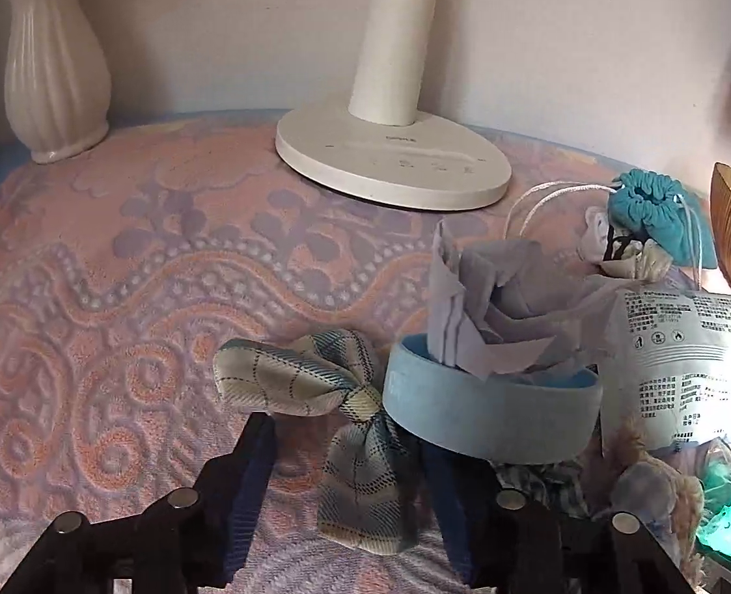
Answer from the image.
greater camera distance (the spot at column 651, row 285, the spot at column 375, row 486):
spot at column 651, row 285
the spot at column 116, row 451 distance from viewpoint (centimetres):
10.6
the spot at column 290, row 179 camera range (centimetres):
21.9
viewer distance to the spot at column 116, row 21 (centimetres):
22.8
